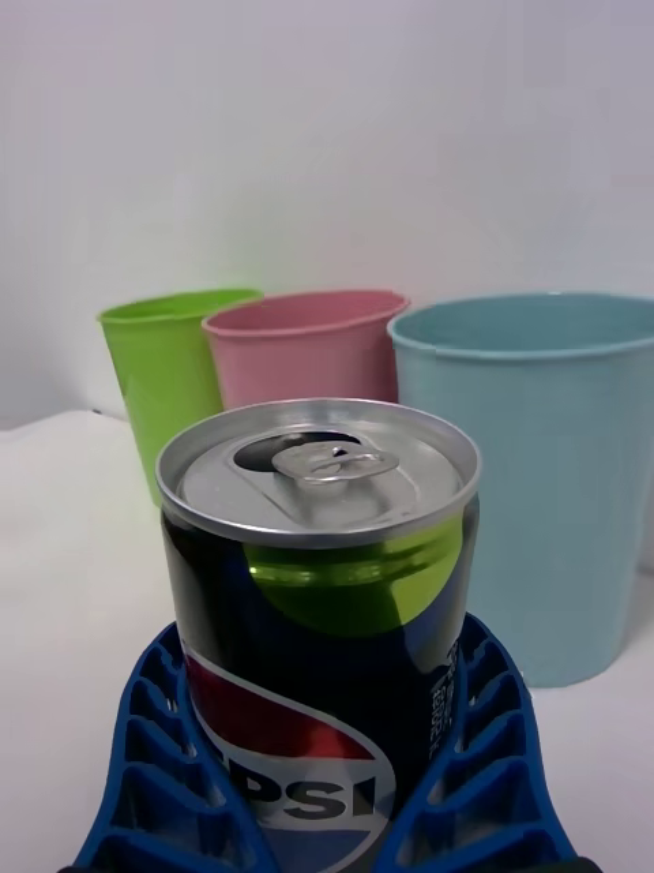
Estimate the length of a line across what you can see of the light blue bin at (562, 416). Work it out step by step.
Real size: about 25.3 cm
Edge pixels: (521, 295), (521, 669)
Size in pixels = 669 - 295 = 374 px
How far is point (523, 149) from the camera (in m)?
0.373
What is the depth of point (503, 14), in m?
0.351
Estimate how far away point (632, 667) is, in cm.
34.2
